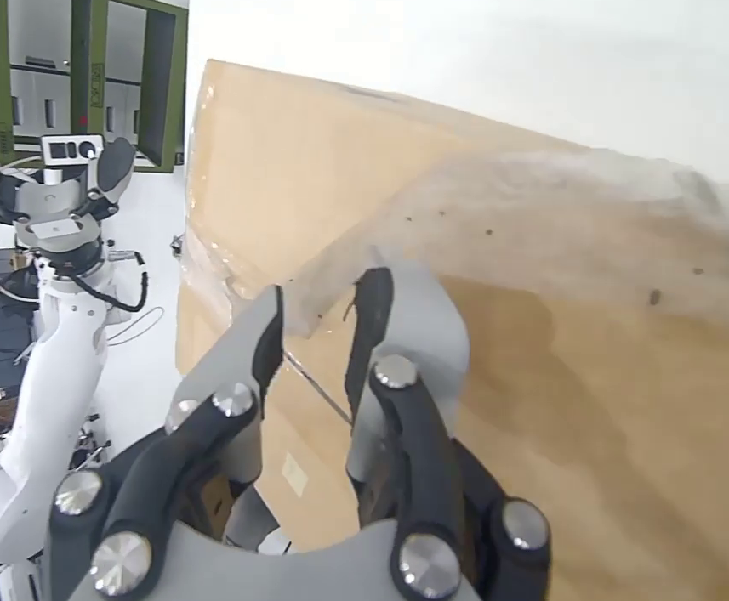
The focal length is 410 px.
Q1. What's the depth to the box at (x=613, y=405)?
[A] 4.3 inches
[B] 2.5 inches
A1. A

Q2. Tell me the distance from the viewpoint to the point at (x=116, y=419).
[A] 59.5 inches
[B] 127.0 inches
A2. B

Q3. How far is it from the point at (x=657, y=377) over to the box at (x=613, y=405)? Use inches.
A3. 0.5 inches

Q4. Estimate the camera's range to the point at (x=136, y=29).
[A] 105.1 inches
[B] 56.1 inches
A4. B

